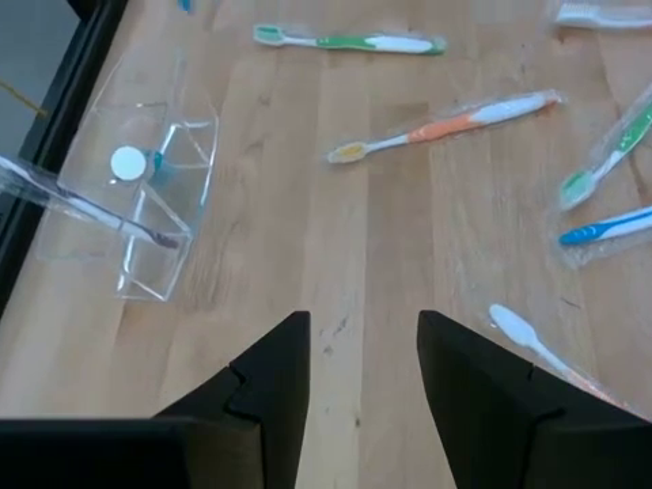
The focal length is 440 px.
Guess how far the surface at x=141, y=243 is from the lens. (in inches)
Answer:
14.3
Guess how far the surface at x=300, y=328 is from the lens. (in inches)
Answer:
3.8
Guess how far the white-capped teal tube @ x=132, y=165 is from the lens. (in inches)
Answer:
11.4
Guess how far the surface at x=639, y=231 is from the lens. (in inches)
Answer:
11.3
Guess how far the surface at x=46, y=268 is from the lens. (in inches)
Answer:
14.5
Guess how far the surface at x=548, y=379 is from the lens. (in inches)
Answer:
2.7
